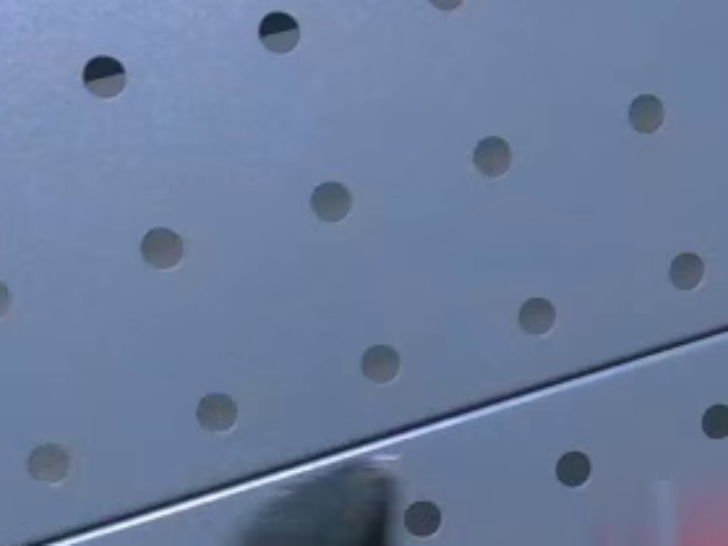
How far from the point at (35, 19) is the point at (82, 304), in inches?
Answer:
1.7 inches
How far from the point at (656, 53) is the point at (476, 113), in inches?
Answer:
1.3 inches
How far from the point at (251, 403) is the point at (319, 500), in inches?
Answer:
3.2 inches
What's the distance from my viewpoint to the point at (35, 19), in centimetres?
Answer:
17.1 centimetres
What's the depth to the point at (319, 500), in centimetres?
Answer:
9.1 centimetres
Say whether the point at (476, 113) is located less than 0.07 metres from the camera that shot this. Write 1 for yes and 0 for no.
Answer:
0
